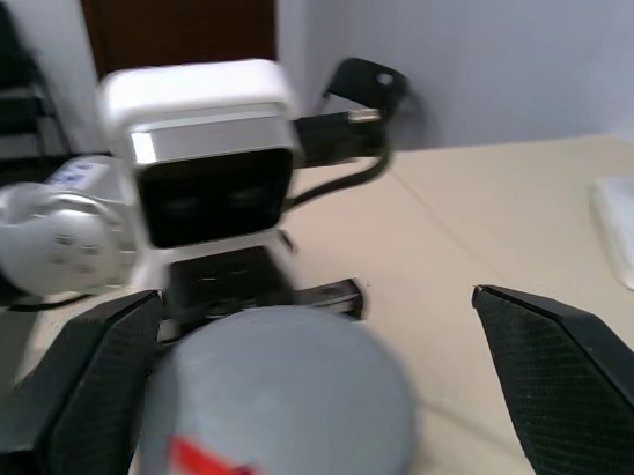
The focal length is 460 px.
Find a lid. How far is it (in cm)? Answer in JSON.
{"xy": [277, 447], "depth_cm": 7.3}
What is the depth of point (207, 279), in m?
0.14
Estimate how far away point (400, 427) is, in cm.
7.9
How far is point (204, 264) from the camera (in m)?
0.15
